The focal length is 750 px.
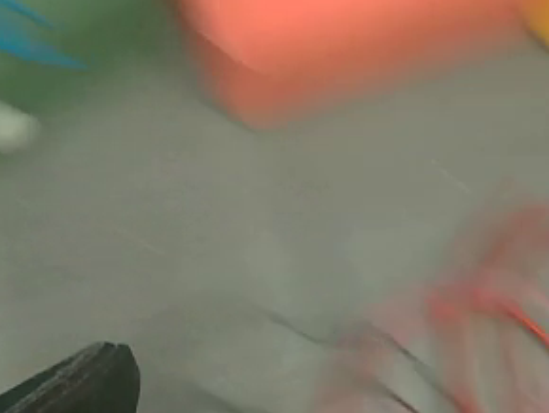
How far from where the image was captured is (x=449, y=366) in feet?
1.086

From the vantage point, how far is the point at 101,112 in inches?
14.52

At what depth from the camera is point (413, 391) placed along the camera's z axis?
12.83 inches

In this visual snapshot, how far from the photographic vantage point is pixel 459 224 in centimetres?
35.7

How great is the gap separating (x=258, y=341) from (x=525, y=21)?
22.5 centimetres

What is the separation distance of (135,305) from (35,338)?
0.142 ft

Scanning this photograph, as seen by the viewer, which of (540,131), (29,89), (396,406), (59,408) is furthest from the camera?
(540,131)

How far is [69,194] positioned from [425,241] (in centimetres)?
16.6

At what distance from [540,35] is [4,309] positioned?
11.84 inches

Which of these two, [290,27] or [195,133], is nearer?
[195,133]

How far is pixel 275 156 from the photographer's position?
0.365m

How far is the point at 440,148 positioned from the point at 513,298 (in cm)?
8.4

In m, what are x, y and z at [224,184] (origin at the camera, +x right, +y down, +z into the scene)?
(-0.023, -0.010, 0.358)

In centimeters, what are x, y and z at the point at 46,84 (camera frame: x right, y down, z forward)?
(-10.2, -5.4, 35.8)

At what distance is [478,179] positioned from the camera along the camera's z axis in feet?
1.205

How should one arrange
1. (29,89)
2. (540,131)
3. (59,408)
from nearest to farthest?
(59,408), (29,89), (540,131)

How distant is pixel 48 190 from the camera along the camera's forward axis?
1.157 ft

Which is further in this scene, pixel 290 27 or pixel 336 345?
pixel 290 27

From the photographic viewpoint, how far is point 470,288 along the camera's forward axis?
345mm

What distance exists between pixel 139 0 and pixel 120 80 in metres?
0.041

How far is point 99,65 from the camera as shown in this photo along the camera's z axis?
14.83 inches

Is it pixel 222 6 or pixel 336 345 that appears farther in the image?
pixel 222 6

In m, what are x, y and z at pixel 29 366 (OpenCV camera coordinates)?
(-0.103, 0.068, 0.323)
